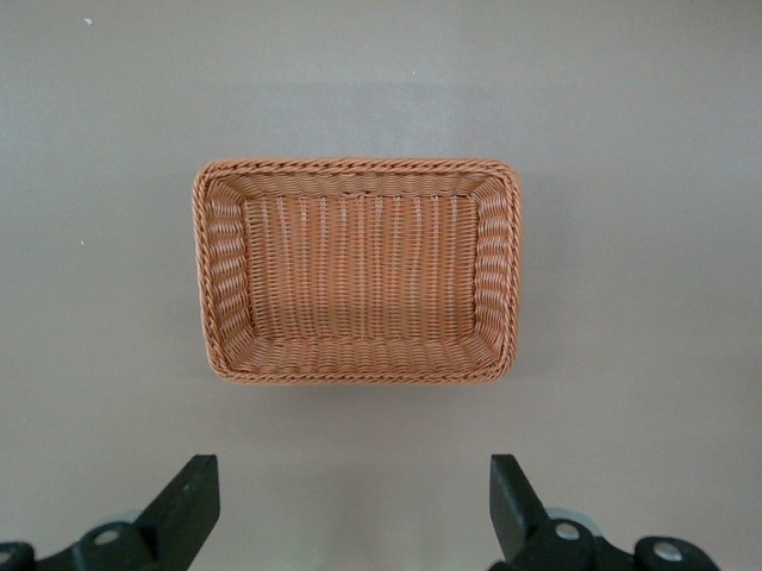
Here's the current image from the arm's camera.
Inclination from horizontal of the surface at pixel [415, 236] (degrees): 1
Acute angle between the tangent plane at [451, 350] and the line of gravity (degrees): 23
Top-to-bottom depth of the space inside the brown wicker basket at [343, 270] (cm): 5.9
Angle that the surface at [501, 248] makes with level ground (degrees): 70
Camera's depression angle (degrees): 81
